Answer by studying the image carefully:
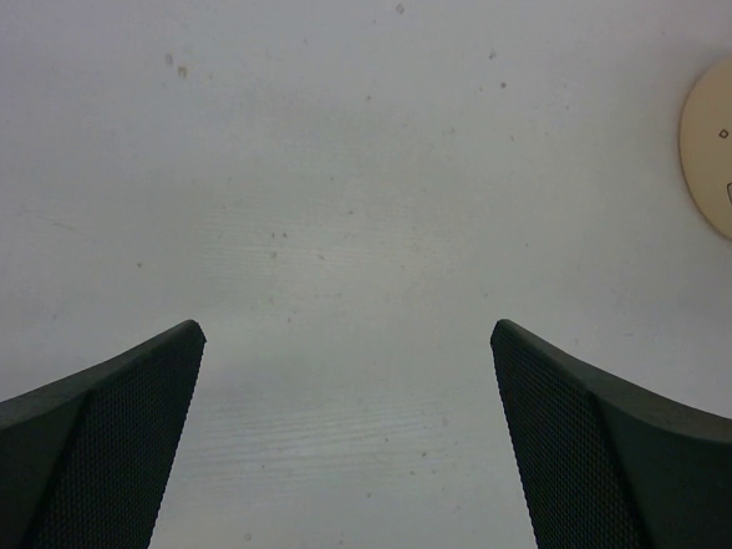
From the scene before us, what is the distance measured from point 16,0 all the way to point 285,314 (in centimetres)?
25.3

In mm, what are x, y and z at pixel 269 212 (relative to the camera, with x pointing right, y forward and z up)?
(-67, 336, 43)

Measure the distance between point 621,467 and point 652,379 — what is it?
0.447m

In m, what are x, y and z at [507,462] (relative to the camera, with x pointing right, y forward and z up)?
(0.113, 0.388, -0.151)

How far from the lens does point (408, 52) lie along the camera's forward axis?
0.385 meters

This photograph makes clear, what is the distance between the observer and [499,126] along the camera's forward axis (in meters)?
0.410

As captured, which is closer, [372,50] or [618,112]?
[372,50]

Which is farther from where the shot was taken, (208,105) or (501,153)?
(501,153)

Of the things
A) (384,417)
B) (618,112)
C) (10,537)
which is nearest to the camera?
(10,537)

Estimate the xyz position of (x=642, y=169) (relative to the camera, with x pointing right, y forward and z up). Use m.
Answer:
(0.269, 0.467, 0.102)

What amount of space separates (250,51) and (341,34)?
0.237 ft

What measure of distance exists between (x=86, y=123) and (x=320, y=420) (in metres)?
0.245

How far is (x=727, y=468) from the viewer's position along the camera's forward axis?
5.0cm

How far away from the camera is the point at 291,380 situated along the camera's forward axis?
13.09 inches

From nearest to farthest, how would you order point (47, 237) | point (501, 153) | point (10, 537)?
point (10, 537) → point (47, 237) → point (501, 153)

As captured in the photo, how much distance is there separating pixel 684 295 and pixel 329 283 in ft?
1.191

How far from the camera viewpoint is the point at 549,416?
10.2 centimetres

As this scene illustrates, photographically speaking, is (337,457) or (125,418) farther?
(337,457)

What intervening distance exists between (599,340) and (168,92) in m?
0.399

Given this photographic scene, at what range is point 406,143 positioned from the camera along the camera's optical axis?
377 mm

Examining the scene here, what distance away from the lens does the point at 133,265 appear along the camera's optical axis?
0.994 feet

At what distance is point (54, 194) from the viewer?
29.1 centimetres

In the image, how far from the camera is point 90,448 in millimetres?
93
